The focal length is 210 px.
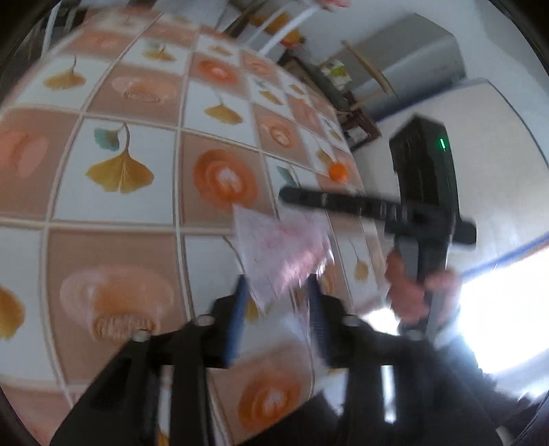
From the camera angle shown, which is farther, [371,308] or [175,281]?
[371,308]

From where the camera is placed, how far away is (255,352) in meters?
0.145

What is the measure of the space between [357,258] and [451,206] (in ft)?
0.614

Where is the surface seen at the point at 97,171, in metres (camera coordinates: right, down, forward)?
(-0.125, -0.043, 0.106)

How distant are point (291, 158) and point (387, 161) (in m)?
1.601

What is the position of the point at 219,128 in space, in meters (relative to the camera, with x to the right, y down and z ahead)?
(-0.059, -0.110, 0.202)

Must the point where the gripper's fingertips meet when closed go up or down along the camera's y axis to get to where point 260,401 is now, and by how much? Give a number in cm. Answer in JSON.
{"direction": "down", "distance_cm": 10.1}

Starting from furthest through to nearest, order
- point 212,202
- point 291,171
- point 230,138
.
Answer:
point 291,171, point 230,138, point 212,202

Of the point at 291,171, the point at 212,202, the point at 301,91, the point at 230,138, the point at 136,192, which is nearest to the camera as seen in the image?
the point at 136,192

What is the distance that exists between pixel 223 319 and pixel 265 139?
227 mm

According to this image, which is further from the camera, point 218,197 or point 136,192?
point 218,197

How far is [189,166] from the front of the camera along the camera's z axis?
0.535 feet

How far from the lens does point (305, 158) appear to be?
0.298 meters

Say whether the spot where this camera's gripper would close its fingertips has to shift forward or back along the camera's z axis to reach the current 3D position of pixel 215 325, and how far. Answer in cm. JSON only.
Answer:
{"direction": "back", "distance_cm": 5.3}

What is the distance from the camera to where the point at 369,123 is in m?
1.209

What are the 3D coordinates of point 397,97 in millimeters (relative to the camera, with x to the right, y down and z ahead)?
(1133, -1225, 1399)

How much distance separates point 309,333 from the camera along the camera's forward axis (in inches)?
7.39

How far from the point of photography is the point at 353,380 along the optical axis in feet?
0.159

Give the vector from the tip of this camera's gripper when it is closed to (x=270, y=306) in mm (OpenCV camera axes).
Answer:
(-3, 29, 40)

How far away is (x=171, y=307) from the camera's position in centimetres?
11.8

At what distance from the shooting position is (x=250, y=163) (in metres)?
0.216

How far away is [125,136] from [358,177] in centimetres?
44.1

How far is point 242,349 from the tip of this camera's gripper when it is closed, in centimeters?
5.9

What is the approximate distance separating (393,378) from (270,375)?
118 mm

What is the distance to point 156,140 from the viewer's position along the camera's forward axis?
0.148 metres

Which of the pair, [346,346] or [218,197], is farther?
[218,197]

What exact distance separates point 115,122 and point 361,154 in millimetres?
1894
